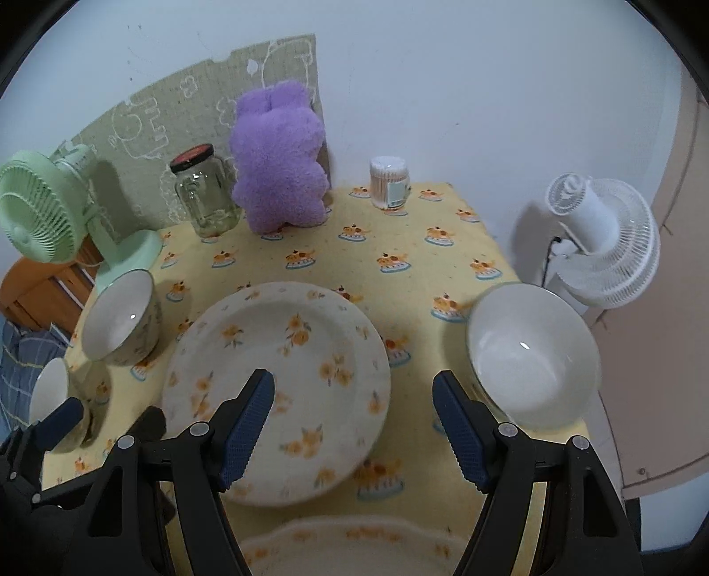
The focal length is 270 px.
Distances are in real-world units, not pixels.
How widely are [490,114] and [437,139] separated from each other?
12.0cm

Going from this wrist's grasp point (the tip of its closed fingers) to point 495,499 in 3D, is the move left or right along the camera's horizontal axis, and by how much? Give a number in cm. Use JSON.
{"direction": "right", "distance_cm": 3.4}

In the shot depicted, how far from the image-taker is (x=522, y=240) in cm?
60.1

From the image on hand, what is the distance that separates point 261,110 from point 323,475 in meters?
0.425

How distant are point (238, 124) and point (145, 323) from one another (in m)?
0.289

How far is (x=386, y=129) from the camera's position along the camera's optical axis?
379mm

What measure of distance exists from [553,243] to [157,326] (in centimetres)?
64.3

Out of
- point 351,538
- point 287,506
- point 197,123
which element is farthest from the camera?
point 197,123

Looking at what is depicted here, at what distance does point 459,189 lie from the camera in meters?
0.480

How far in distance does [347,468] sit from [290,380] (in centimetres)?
10.0

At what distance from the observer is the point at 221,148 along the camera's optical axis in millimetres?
360

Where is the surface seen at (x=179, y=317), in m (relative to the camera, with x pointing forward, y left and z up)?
(0.296, 0.219, -0.017)

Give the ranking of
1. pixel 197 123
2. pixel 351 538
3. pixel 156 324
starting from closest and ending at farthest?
pixel 351 538
pixel 156 324
pixel 197 123

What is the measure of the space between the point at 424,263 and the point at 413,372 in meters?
0.142

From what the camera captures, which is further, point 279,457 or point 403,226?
point 403,226

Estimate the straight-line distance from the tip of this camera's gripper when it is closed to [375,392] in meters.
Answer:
0.076

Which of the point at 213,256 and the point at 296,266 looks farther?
the point at 213,256

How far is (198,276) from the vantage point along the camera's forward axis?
33.8cm

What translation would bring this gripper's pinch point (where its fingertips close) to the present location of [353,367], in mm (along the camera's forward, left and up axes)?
(86, 0, -15)

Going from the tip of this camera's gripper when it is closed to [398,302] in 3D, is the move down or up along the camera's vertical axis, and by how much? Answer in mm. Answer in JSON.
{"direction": "up", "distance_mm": 38}

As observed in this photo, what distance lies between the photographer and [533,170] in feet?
1.458

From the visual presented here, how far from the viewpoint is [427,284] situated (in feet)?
0.983

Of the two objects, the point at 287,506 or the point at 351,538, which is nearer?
the point at 351,538

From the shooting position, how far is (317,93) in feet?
1.050

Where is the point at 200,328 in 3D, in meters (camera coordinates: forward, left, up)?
(0.244, 0.152, -0.024)

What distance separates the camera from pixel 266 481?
158 millimetres

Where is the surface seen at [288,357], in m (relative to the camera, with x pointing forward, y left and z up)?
(0.251, 0.061, -0.051)
